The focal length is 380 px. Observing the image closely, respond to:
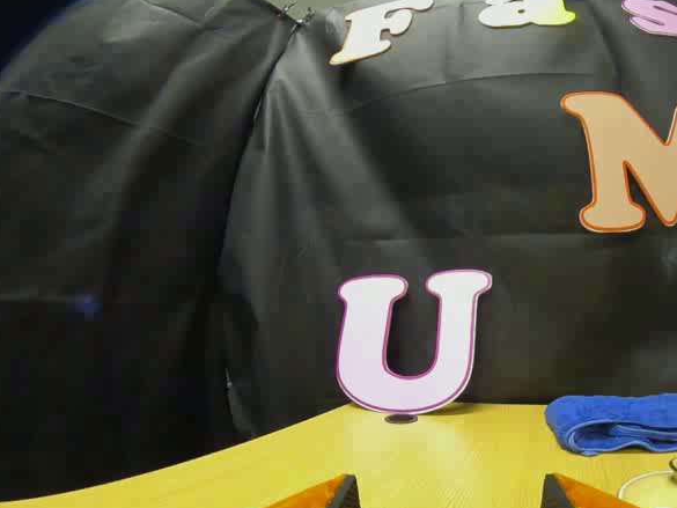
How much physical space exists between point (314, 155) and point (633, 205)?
2.290 ft

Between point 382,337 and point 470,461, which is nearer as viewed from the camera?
point 470,461

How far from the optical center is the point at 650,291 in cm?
43.8

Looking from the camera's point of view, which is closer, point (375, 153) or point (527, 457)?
point (527, 457)

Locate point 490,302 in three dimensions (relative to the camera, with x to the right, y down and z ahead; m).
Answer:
(0.263, 0.094, 0.601)

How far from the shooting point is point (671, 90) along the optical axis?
45.0 centimetres

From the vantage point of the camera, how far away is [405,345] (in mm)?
685

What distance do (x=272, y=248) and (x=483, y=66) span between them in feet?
2.158

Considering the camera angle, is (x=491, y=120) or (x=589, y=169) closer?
(x=589, y=169)

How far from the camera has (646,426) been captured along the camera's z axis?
0.272 meters

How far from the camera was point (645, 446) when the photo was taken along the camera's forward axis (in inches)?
9.87

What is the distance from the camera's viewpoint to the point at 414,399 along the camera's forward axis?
0.593 metres

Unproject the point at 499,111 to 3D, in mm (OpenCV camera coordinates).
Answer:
(288, -336, 644)

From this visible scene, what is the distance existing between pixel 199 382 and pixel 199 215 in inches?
17.86

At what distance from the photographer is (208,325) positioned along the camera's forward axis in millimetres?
881

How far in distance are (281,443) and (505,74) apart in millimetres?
861

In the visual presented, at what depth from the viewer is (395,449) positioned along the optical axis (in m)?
0.402

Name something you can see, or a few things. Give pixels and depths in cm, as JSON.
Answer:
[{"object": "towel", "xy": [663, 419], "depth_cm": 27.2}]
